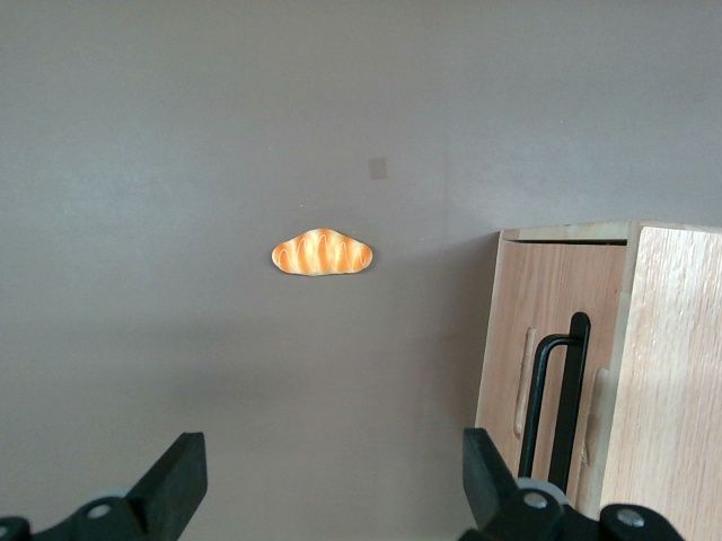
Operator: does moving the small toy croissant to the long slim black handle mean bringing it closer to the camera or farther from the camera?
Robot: closer
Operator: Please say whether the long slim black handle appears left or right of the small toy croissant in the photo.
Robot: right
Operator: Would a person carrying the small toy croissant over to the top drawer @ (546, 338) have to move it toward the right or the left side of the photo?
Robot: right
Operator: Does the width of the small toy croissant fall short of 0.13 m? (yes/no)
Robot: yes
